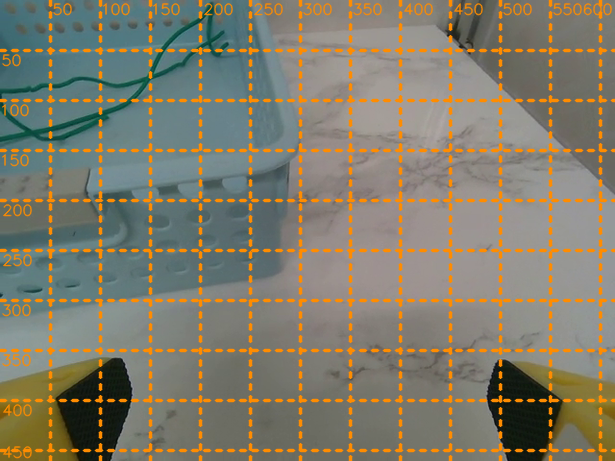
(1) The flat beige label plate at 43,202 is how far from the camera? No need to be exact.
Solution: 11 centimeters from the camera.
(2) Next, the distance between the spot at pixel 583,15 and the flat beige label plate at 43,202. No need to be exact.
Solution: Estimated: 41 centimeters.
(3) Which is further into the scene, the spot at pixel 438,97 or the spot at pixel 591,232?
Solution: The spot at pixel 438,97 is deeper.
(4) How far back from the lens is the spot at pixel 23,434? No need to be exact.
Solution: The depth is 6 centimeters.
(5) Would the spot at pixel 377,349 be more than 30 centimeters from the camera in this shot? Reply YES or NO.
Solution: NO
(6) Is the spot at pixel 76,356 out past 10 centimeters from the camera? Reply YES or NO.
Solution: YES
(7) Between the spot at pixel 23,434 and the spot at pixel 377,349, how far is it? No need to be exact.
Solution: They're about 13 centimeters apart.
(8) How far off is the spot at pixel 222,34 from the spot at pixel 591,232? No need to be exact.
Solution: Roughly 32 centimeters in a straight line.
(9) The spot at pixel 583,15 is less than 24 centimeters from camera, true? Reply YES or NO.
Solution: NO
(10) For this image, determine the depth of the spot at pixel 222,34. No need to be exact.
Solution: Roughly 33 centimeters from the viewpoint.
